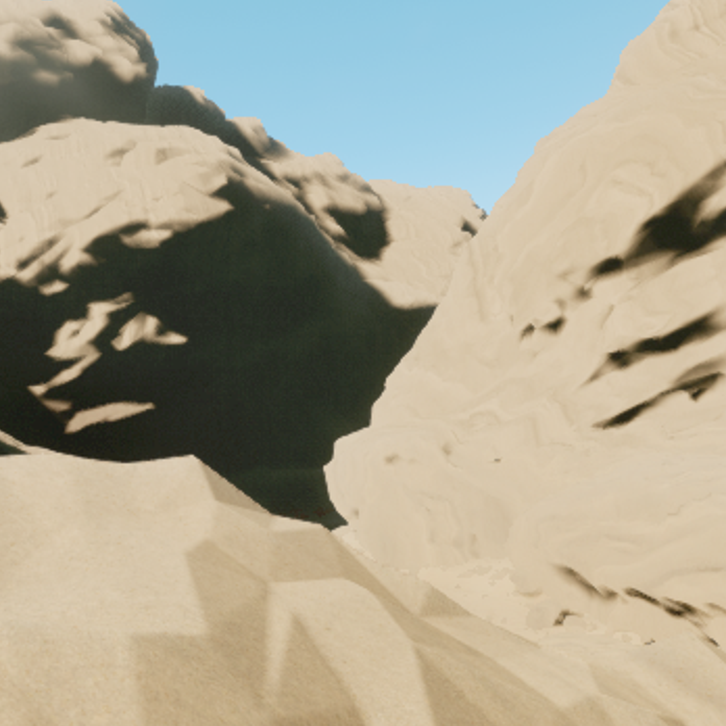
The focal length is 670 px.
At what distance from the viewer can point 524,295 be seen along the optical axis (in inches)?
1299

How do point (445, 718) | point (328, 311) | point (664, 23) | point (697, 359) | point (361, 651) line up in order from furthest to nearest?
point (328, 311) → point (664, 23) → point (697, 359) → point (361, 651) → point (445, 718)

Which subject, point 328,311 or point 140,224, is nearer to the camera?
point 140,224

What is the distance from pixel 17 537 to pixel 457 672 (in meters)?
1.45

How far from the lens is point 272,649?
1.80m

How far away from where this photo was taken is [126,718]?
1252 mm

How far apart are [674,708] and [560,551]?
22.1 meters

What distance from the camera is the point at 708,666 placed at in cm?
307

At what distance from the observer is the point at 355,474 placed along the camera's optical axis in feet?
123

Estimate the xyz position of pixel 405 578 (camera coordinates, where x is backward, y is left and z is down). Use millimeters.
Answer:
(-2928, -175, 909)

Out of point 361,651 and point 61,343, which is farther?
point 61,343

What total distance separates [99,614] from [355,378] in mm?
73607

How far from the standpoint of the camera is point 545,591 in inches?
1020

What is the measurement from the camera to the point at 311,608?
7.20ft

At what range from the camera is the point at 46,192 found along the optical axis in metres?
57.8

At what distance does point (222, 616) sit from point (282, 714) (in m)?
0.37

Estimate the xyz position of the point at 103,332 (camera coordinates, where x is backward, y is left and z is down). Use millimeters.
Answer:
(-54152, 21503, -2620)

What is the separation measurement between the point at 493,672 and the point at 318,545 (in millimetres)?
808

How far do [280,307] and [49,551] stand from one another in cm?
6553

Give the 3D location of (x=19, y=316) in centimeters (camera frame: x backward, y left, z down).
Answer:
(-5288, 2791, -392)

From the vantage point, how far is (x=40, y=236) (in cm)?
5364

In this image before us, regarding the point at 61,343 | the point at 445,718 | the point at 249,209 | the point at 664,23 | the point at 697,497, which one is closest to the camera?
the point at 445,718

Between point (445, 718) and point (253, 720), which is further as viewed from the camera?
point (445, 718)
